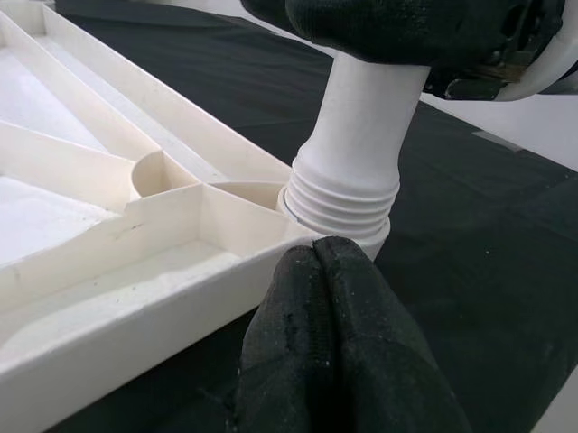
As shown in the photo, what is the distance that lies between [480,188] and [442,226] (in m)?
0.119

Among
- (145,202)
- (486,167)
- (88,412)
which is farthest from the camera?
(486,167)

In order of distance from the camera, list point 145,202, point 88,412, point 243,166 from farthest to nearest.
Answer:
point 243,166
point 145,202
point 88,412

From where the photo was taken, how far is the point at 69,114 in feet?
0.941

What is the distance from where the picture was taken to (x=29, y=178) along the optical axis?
215 millimetres

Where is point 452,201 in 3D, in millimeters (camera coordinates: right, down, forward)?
(144, -17, 333)

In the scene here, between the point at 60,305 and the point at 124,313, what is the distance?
0.068 metres

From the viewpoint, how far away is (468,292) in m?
0.229

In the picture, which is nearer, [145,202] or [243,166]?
[145,202]

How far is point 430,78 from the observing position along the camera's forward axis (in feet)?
0.510

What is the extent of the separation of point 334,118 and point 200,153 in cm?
13.7

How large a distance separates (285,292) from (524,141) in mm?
537

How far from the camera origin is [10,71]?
33.1 cm

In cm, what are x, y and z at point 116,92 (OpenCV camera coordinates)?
(-16.1, -11.7, 33.4)

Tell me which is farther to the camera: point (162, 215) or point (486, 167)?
point (486, 167)

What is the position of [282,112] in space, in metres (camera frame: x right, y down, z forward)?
(-0.013, -0.129, 0.439)

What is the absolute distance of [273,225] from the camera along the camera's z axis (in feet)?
0.589

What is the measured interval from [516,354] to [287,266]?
0.587 feet

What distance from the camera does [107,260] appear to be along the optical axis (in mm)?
171

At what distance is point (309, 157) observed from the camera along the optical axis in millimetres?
173

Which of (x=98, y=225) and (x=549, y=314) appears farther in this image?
(x=549, y=314)

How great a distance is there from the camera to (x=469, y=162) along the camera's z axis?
0.434m

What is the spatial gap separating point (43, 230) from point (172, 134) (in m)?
0.127
